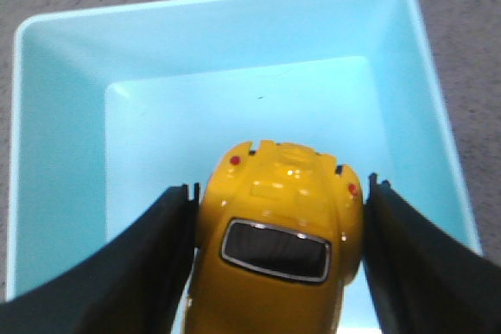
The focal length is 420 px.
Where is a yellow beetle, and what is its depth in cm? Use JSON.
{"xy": [259, 295], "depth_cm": 9.5}
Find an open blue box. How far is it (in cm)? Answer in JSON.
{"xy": [225, 32], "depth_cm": 29.2}
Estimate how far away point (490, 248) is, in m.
0.31
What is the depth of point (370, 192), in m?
0.12
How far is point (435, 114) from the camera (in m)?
0.23
